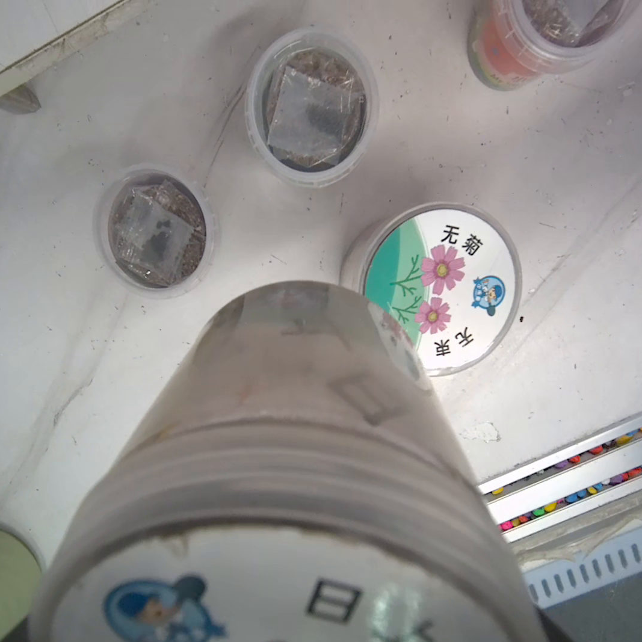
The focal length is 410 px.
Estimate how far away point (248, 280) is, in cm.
29.2
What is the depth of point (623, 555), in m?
0.340
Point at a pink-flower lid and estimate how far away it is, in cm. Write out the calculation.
Position in the image: (443, 274)
Edge pixels: (398, 218), (499, 342)
Apparent span = √((499 - 398)² + (342 - 218)²) = 160 px
True span ≈ 8.0 cm
Depth = focal length × true span / apparent span = 410 × 8.0 / 160 = 20.5 cm
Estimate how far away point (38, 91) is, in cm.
26.7
